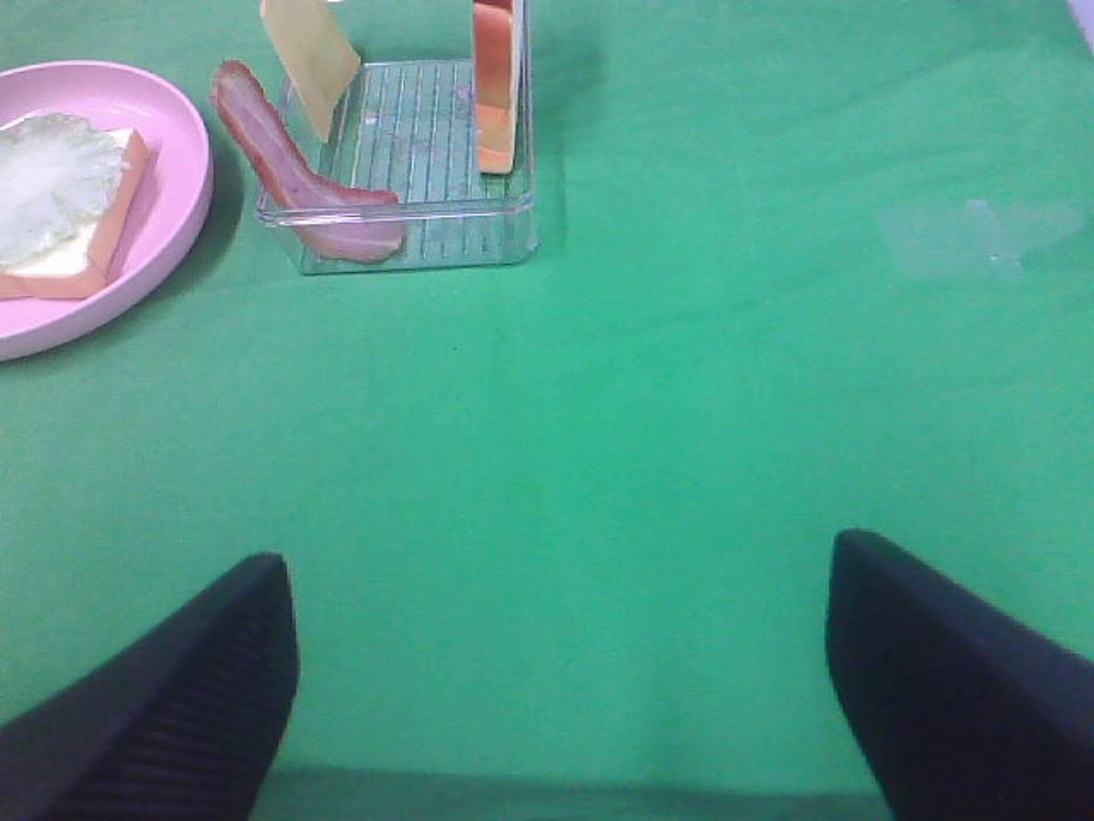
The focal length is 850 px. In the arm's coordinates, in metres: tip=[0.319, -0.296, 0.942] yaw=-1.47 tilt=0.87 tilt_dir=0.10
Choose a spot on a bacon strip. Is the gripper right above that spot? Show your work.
Bacon strip: at (252, 120)
Going straight down, the gripper lands at: (530, 753)
Error right in the image: about -0.126 m
Error up in the image: about 0.261 m
Image right, in the arm's axes = (cos(yaw), sin(yaw)) = (cos(-1.47), sin(-1.47)) = (0.101, -0.995)
Image up, in the arm's axes = (-sin(yaw), cos(yaw)) = (0.995, 0.101)
Move = error right * image right + error up * image up = -0.126 * (0.101, -0.995) + 0.261 * (0.995, 0.101) = (0.247, 0.152) m
Target = tip + move = (0.319, -0.296) + (0.247, 0.152) = (0.566, -0.144) m
Length of the move = sqrt(0.247^2 + 0.152^2) = 0.290 m
Lined up (within 0.02 m)? 0.290 >= 0.02, so no
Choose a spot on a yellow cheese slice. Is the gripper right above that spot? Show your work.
Yellow cheese slice: at (320, 60)
Going straight down, the gripper lands at: (530, 753)
Error right in the image: about -0.116 m
Error up in the image: about 0.356 m
Image right, in the arm's axes = (cos(yaw), sin(yaw)) = (cos(-1.47), sin(-1.47)) = (0.101, -0.995)
Image up, in the arm's axes = (-sin(yaw), cos(yaw)) = (0.995, 0.101)
Move = error right * image right + error up * image up = -0.116 * (0.101, -0.995) + 0.356 * (0.995, 0.101) = (0.343, 0.151) m
Target = tip + move = (0.319, -0.296) + (0.343, 0.151) = (0.662, -0.145) m
Length of the move = sqrt(0.343^2 + 0.151^2) = 0.375 m
Lined up (within 0.02 m)? 0.375 >= 0.02, so no
